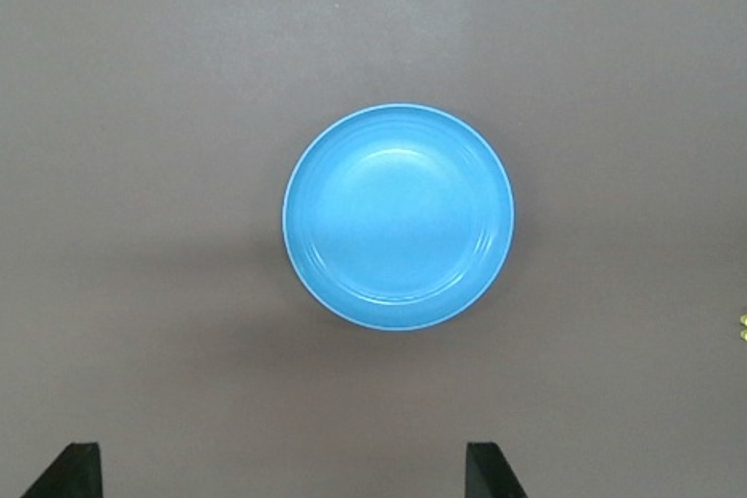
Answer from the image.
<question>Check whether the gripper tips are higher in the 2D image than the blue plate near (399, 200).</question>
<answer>no</answer>
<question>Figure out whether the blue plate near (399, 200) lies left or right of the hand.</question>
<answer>right</answer>
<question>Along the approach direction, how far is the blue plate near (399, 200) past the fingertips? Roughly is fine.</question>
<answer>around 0.39 m</answer>
